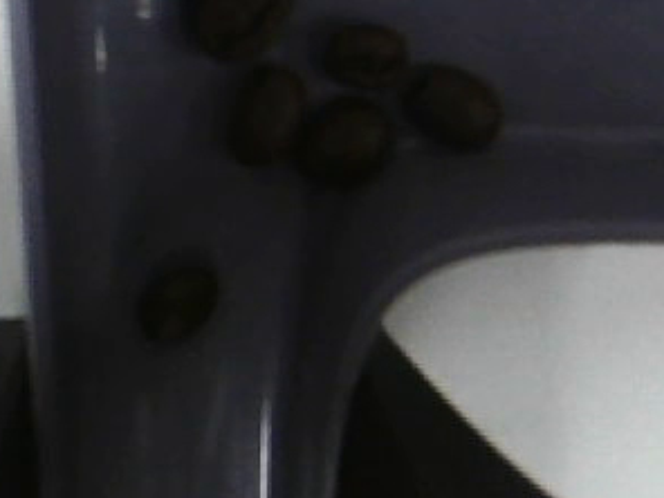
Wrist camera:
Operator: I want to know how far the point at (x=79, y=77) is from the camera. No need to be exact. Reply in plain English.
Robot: The distance from the camera to the point at (x=79, y=77) is 11 cm.
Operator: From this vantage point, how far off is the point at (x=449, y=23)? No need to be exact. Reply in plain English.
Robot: Looking through the camera, the point at (x=449, y=23) is about 12 cm away.
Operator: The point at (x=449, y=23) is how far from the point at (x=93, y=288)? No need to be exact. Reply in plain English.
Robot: The real-world distance between the point at (x=93, y=288) and the point at (x=449, y=23) is approximately 5 cm.
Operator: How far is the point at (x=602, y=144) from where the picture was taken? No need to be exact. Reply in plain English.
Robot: Along the camera's viewing axis, the point at (x=602, y=144) is 13 cm out.
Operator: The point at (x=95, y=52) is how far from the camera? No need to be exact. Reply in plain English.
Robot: From the lens, the point at (x=95, y=52) is about 11 cm away.
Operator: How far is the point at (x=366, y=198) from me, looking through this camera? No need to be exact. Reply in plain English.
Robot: The point at (x=366, y=198) sits 12 cm from the camera.
